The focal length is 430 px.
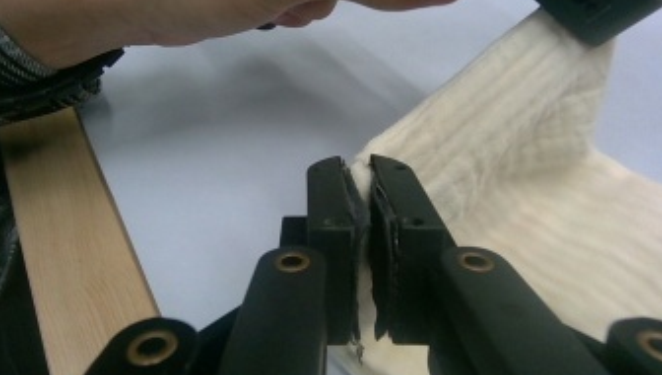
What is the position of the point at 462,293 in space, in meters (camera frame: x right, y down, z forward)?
(0.019, 0.015, 0.063)

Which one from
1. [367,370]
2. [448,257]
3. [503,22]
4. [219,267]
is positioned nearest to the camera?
[448,257]

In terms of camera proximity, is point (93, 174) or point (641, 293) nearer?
point (641, 293)

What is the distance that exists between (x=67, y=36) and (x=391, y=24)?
17.5 cm

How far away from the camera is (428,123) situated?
11.8 cm

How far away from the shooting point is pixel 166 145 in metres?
0.22

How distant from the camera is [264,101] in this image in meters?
0.23

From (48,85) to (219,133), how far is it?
0.259ft

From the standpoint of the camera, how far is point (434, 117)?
0.12 meters

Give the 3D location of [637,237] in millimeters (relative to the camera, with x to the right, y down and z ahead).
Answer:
(120, 20, 171)

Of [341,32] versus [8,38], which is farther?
[341,32]

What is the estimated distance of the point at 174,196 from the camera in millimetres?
199

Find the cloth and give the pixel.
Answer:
[511,129]

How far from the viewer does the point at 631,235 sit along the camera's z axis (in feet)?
0.56

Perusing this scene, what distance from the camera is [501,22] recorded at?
255 millimetres

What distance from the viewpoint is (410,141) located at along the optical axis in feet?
0.38

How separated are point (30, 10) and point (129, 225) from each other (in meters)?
0.09

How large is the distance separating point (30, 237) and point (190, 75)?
0.380ft
